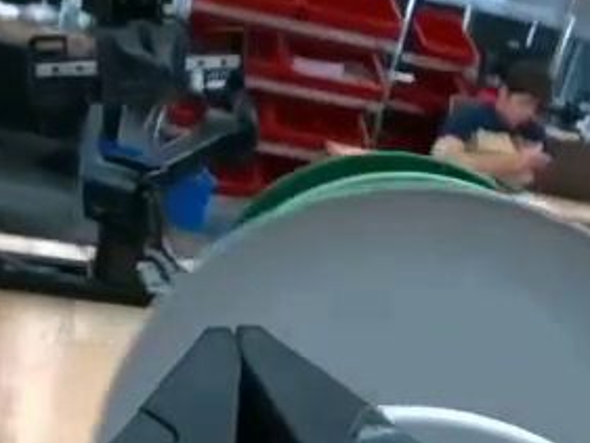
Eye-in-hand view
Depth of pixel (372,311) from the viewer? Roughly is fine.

around 0.3 m

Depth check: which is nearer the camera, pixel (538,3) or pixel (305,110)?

pixel (305,110)

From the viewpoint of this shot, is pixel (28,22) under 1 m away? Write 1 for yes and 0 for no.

0

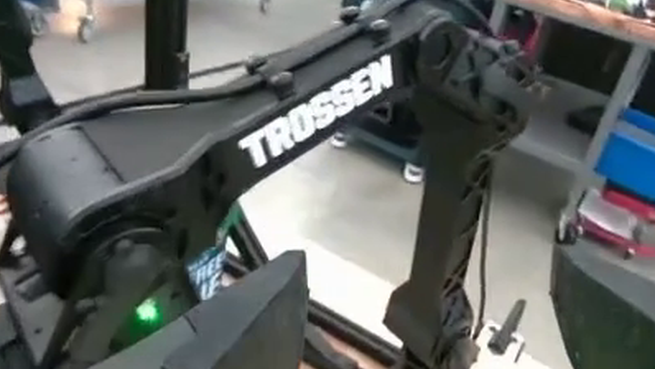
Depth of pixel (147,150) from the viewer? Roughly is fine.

around 0.2 m

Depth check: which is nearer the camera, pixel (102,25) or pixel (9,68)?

pixel (9,68)

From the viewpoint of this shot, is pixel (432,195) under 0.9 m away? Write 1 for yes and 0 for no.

1

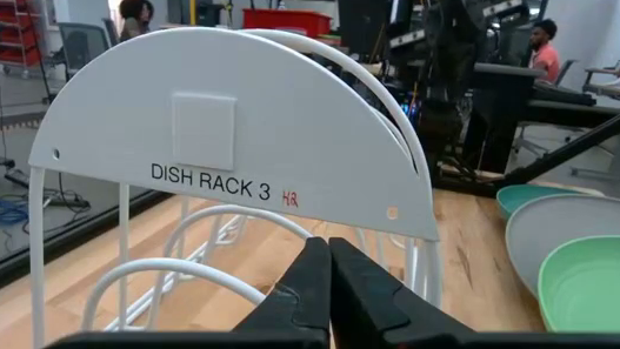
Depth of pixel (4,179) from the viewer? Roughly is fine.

around 2.3 m

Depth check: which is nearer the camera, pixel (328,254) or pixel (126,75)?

pixel (328,254)

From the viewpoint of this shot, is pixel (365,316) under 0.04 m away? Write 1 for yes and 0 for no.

0

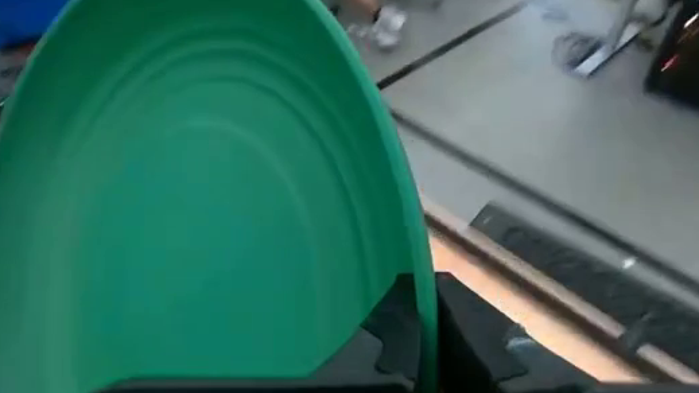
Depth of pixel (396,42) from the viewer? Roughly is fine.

around 2.7 m

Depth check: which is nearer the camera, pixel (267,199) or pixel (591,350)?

pixel (267,199)

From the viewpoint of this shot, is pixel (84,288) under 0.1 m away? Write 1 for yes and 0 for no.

0

